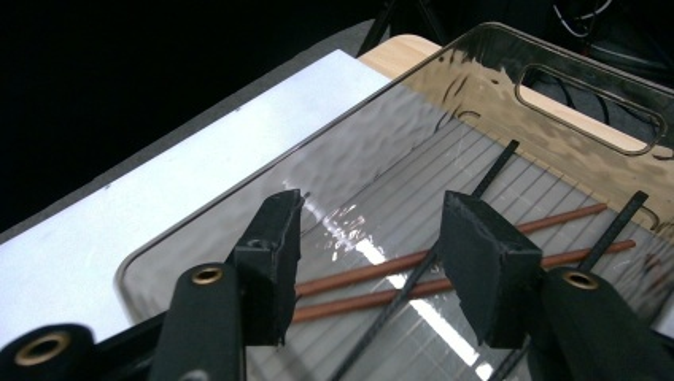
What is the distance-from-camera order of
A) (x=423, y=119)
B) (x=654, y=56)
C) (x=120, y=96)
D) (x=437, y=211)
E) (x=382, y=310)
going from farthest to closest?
(x=654, y=56), (x=120, y=96), (x=423, y=119), (x=437, y=211), (x=382, y=310)

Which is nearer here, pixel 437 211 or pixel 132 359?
pixel 132 359

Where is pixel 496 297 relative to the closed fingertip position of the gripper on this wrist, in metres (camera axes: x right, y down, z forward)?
(0.024, 0.016, -0.042)

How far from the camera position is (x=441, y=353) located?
18.1 cm

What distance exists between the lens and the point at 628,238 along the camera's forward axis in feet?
0.673

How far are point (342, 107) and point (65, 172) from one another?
1169 mm

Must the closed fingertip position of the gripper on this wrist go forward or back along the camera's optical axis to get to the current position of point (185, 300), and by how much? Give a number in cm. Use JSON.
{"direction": "back", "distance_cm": 5.4}

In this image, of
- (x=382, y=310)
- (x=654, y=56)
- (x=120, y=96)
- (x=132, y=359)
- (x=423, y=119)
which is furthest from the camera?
(x=654, y=56)

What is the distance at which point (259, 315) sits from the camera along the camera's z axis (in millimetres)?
72

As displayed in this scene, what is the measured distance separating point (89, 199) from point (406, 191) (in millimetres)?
247

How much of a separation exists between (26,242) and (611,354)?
1.111 feet

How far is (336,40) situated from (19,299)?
4.645 ft

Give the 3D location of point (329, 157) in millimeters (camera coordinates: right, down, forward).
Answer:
(-4, -19, 206)

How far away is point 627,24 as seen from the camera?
1.271m

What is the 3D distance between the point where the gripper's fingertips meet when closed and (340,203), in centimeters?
13.1

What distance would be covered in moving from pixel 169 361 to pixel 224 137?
274 mm

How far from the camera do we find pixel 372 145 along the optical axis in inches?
8.98

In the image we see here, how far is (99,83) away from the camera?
1006 mm

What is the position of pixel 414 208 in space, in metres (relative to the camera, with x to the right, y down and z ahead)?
(0.053, 0.013, 0.236)

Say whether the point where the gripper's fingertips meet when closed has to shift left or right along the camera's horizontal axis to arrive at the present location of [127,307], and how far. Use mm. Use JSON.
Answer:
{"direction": "left", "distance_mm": 92}

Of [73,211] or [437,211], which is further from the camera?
[73,211]

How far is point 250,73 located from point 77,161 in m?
0.650

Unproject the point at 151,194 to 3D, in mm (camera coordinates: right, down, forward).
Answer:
(-145, 3, 270)

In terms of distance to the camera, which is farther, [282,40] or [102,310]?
[282,40]

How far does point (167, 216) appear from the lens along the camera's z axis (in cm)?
25.6

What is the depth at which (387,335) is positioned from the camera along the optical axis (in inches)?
7.48

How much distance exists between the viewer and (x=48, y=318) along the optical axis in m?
0.219
